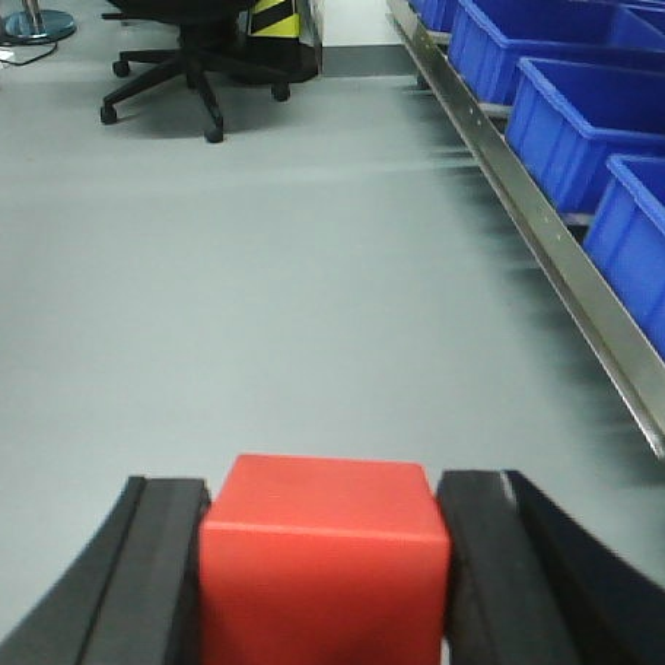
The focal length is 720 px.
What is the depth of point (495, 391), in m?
1.486
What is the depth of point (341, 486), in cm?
11.8
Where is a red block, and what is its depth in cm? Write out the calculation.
Pixel: (323, 553)
Endpoints: (200, 577), (445, 579)
Size in the image = sqrt((445 - 200)^2 + (579 - 577)^2) = 245 px
Physical size ≈ 3.6 cm
Distance = focal length * physical size / size in the image = 720 * 3.6 / 245 = 10.6 cm
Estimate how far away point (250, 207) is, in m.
2.017
